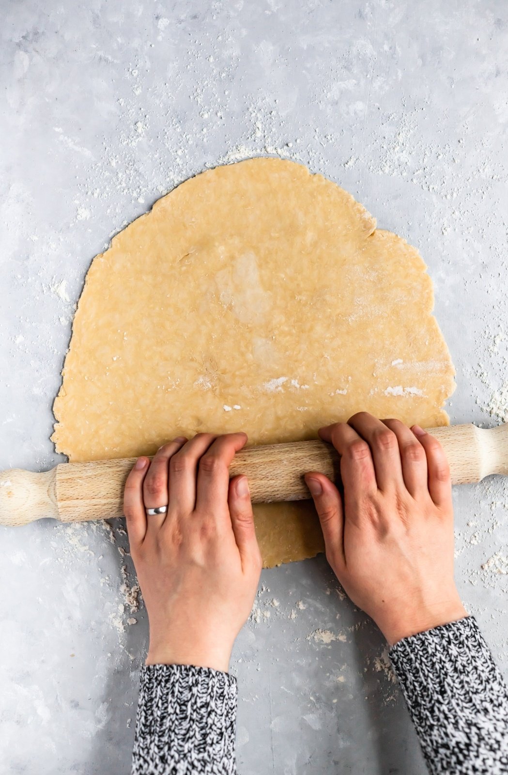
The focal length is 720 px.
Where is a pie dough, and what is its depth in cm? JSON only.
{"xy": [250, 329], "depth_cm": 55.8}
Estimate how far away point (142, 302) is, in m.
0.559
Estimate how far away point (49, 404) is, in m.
0.578
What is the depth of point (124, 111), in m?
0.582
